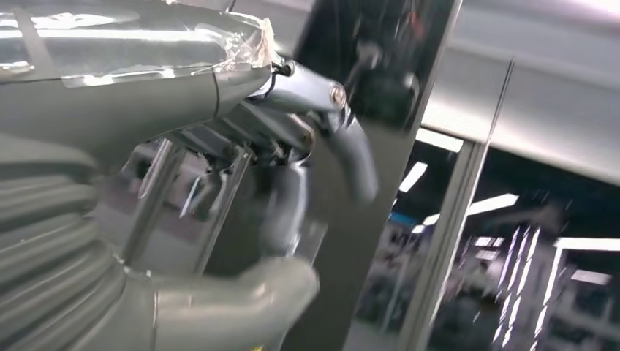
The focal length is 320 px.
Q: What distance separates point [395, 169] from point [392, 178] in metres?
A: 0.011 m
